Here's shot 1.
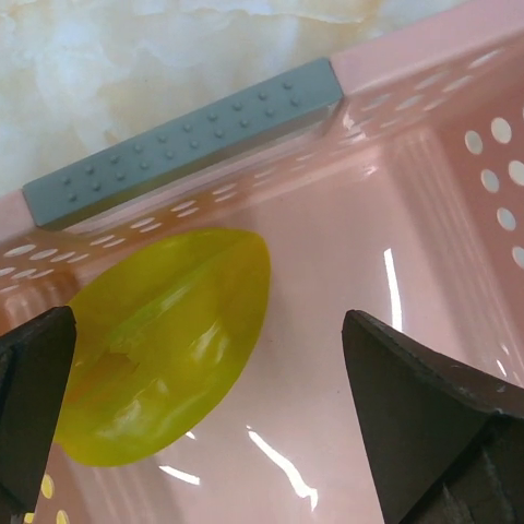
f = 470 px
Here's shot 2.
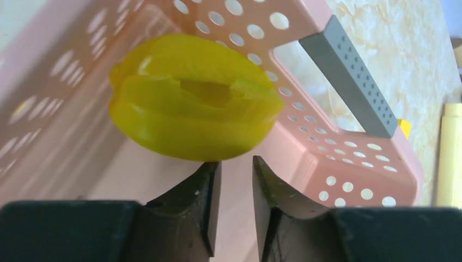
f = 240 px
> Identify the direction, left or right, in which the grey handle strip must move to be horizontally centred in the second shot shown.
left
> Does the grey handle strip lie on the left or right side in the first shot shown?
left
